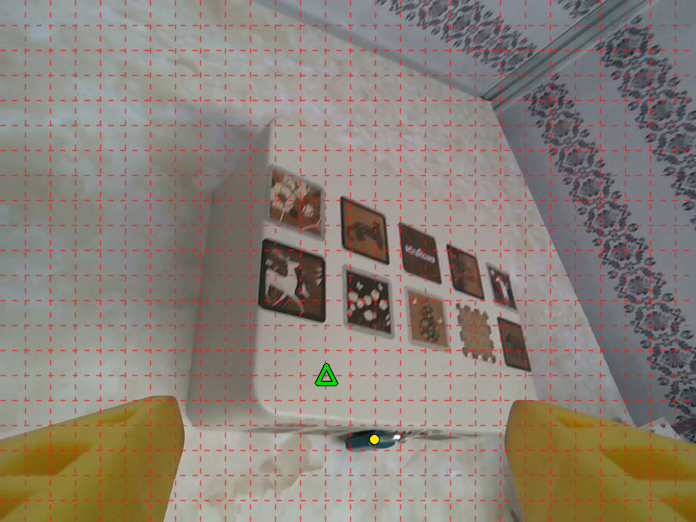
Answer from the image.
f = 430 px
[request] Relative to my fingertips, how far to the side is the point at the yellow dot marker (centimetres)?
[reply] Right: 2.0 centimetres
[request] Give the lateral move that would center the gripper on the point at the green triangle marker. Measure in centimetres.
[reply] Left: 0.8 centimetres
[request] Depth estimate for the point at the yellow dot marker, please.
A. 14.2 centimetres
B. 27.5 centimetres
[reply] B. 27.5 centimetres
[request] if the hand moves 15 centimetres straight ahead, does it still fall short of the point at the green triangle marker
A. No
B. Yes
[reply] A. No
